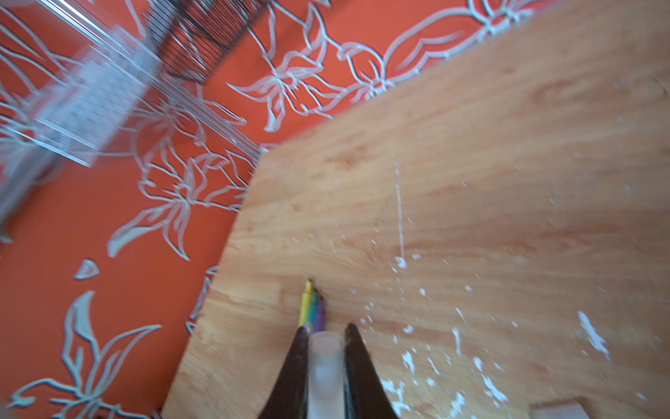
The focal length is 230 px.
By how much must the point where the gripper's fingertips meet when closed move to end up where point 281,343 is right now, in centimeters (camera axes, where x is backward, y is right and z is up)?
(-30.7, -7.8, -17.5)

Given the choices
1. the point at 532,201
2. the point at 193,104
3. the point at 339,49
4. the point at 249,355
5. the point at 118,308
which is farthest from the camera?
the point at 193,104

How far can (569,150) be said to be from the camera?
255 millimetres

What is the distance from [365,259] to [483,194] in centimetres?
18.0

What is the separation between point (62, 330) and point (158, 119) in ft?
1.675

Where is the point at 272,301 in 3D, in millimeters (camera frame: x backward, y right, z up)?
(-461, -107, -181)

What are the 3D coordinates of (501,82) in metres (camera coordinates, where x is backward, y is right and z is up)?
(-0.343, 0.257, 0.165)

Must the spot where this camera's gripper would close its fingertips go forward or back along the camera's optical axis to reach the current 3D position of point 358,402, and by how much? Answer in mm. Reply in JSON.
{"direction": "back", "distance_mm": 36}

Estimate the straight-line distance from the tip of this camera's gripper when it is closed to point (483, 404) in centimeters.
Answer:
22.2

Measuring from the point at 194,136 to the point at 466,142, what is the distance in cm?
74.3

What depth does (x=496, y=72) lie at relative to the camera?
1.171 ft

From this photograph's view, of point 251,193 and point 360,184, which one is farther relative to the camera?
point 251,193

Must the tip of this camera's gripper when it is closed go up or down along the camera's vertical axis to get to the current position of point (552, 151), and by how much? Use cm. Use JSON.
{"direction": "up", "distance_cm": 10.5}

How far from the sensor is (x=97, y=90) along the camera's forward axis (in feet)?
1.555

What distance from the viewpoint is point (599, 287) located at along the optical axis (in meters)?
0.199

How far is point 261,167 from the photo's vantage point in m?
0.798

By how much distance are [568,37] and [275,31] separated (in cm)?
49.2

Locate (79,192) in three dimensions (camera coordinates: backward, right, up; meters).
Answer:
(-0.529, -0.560, 0.021)

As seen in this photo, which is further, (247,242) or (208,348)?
(247,242)

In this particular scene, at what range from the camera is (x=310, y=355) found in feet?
0.248

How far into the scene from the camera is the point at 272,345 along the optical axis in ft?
1.344

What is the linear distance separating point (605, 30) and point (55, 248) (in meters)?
0.971

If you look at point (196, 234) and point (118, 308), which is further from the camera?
point (196, 234)

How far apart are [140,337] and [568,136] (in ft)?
2.862

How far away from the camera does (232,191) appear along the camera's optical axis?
80.6 centimetres

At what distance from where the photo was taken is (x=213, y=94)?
2.283ft

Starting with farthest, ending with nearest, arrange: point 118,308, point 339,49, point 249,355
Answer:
1. point 118,308
2. point 339,49
3. point 249,355
